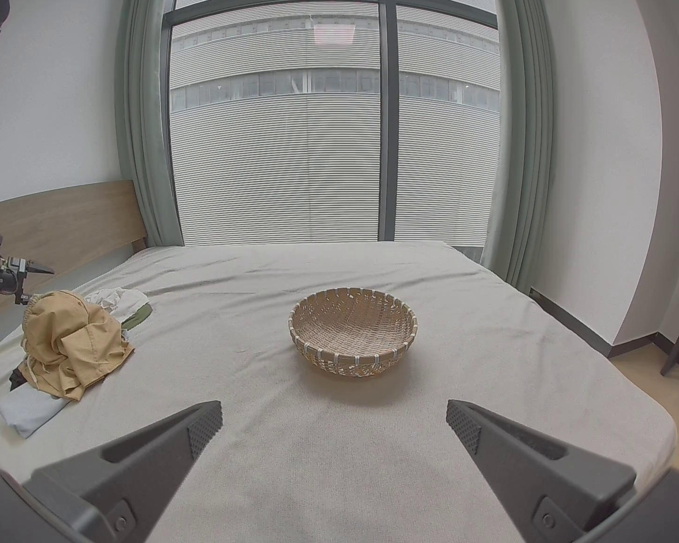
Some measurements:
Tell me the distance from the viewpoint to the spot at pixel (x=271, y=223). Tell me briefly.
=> Approximately 1.53 meters.
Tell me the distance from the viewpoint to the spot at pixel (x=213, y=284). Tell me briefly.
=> Approximately 0.86 meters.
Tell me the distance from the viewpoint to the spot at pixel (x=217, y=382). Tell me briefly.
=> Approximately 0.43 meters.
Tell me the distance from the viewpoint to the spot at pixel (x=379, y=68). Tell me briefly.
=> Approximately 1.26 meters.
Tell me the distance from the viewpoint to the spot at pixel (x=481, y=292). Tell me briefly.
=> Approximately 0.82 meters.
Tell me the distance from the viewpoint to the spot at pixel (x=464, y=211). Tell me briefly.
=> Approximately 1.46 meters.
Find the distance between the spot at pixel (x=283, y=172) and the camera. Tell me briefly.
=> Approximately 1.44 meters.
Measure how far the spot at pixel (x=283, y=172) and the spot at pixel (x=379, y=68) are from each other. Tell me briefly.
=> It's about 0.91 meters.
